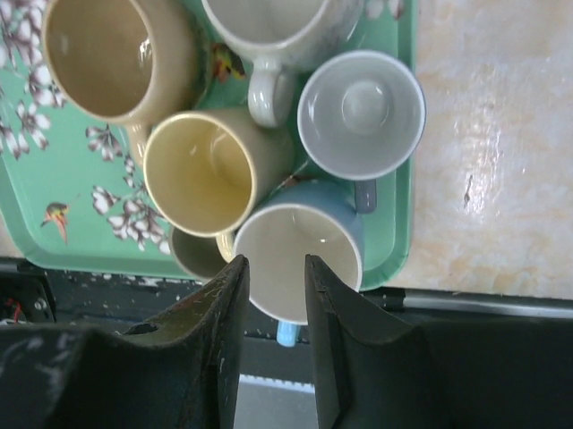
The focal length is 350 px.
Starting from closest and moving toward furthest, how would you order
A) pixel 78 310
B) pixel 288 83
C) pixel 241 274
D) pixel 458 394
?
pixel 458 394 < pixel 241 274 < pixel 288 83 < pixel 78 310

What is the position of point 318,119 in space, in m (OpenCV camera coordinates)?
(0.020, -0.060, 0.215)

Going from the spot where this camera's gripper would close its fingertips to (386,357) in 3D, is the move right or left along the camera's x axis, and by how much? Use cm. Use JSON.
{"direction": "right", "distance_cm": 1.6}

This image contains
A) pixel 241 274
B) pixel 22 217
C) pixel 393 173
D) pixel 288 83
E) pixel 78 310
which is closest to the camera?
pixel 241 274

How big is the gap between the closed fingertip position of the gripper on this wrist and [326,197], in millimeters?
86

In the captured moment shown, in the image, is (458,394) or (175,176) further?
(175,176)

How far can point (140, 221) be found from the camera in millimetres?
366

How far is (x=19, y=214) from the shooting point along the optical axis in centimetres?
41.3

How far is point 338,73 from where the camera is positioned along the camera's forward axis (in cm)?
20.8

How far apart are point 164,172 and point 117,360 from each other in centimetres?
21.8

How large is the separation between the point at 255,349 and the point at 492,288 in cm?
24.0

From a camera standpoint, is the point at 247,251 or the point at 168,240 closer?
the point at 247,251

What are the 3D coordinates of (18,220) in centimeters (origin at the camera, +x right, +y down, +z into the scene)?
(-32.0, 0.3, 41.4)

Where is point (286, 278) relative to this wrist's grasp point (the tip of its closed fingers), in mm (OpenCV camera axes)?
(3, 23, 101)

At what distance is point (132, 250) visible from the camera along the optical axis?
38.4 cm

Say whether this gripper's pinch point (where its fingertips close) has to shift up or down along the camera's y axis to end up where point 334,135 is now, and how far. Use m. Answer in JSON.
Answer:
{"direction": "up", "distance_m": 0.075}

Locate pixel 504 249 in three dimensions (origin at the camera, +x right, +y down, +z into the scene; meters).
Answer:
(0.176, 0.026, 0.281)

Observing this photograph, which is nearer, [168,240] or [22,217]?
[168,240]

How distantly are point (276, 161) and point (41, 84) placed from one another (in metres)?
0.27

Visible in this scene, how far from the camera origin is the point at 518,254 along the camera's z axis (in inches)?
10.98

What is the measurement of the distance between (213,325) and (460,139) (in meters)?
0.25

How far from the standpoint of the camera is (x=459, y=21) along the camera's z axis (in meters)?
0.24

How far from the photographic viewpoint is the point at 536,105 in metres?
0.24

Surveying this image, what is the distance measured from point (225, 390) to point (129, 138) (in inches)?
8.12

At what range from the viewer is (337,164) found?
21.0 centimetres

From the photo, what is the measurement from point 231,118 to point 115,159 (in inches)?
7.55

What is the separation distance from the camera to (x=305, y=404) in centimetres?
38.7
